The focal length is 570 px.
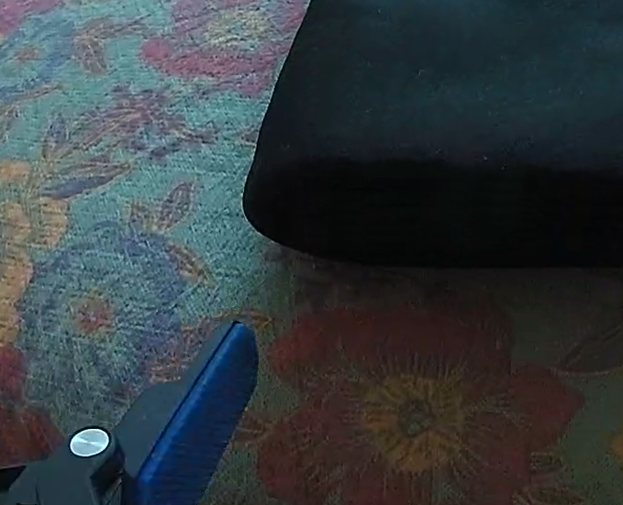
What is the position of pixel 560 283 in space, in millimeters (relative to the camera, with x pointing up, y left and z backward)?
(-10, -66, -141)

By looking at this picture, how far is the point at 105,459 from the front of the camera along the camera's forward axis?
0.258 feet

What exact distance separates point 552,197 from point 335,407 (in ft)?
0.23

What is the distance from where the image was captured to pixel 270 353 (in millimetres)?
141

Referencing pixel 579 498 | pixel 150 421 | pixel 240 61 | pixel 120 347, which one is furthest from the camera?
pixel 240 61

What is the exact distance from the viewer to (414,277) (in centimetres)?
14.8

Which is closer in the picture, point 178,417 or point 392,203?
point 178,417

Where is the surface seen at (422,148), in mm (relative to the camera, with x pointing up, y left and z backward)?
(22, -23, -113)

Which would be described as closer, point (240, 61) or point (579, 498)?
point (579, 498)

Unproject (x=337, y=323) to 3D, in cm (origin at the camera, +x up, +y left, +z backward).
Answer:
(-1.8, -0.6, -14.3)

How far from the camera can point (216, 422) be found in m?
0.10

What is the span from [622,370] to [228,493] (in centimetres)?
10.3

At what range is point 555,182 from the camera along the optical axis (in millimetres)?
108

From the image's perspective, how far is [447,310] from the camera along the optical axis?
0.466ft

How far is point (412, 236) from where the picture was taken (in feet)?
0.42

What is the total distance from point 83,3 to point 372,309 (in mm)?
204

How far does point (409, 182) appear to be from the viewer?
11.5 centimetres

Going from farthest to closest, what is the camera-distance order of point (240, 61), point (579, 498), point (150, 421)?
point (240, 61)
point (579, 498)
point (150, 421)

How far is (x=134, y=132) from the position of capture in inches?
7.32

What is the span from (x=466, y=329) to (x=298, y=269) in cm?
4.7

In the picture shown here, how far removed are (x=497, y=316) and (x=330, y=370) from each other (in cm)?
4.5

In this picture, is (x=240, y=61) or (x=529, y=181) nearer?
(x=529, y=181)
